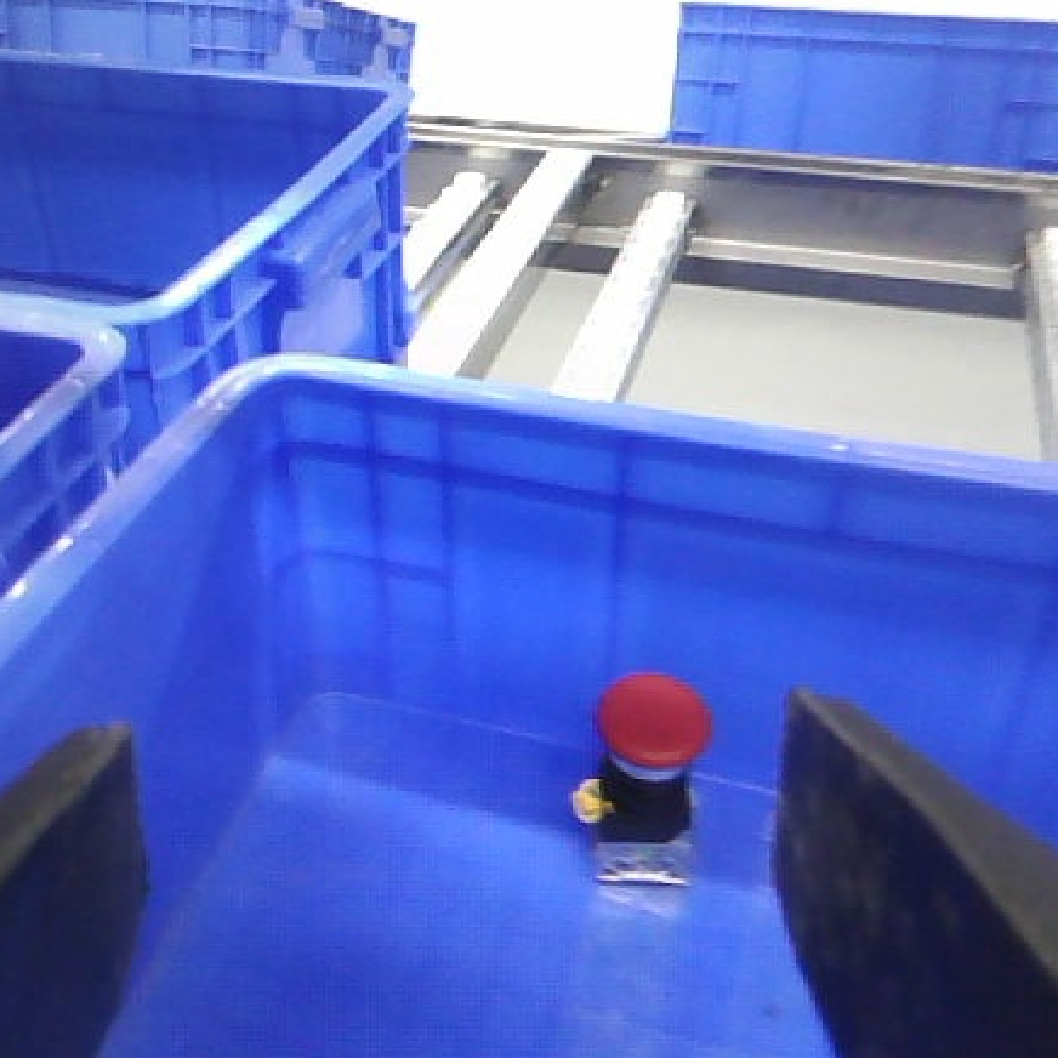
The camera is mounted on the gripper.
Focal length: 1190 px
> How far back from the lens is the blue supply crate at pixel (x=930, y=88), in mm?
1099 mm
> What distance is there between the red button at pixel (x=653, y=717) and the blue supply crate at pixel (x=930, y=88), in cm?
91.3 cm
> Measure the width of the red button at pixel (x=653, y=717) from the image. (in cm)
3.7 cm
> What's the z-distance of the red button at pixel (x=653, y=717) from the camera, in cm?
38.8 cm
